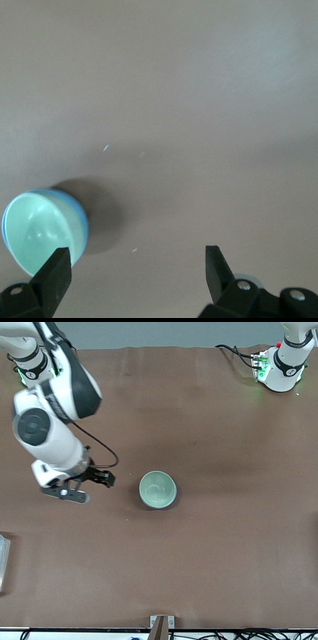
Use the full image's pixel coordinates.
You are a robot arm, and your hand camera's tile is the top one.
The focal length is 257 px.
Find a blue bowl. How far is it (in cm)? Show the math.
Location: (78, 213)
Endpoints: (3, 240), (86, 220)
Apparent span = √((86 − 3)² + (240 − 220)²) = 85 px
Actual span ≈ 12.6 cm
Distance from the camera = focal length × actual span ÷ apparent span = 257 × 12.6 ÷ 85 = 38.1 cm
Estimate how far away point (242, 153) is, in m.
0.40
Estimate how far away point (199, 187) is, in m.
0.41
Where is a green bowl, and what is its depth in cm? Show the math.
Location: (41, 230)
Endpoints: (3, 241), (86, 218)
Apparent span = √((86 − 3)² + (241 − 218)²) = 86 px
Actual span ≈ 12.7 cm
Distance from the camera = focal length × actual span ÷ apparent span = 257 × 12.7 ÷ 86 = 38.0 cm
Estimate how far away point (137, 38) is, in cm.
37.7
